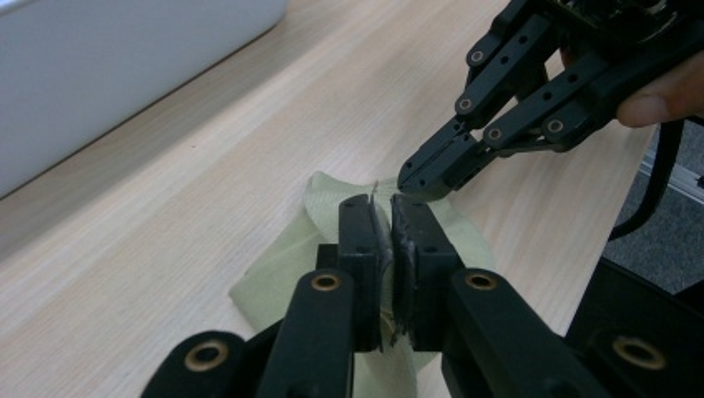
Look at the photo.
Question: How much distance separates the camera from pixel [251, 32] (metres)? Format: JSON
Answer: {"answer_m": 0.229}

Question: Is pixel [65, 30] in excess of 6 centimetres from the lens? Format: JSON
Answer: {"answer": true}

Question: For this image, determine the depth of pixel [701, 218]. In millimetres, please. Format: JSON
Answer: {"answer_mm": 1020}

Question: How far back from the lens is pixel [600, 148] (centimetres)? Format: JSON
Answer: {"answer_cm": 22.6}

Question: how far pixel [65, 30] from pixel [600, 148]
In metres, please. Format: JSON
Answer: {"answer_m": 0.285}

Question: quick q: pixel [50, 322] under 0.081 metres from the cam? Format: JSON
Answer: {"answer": false}

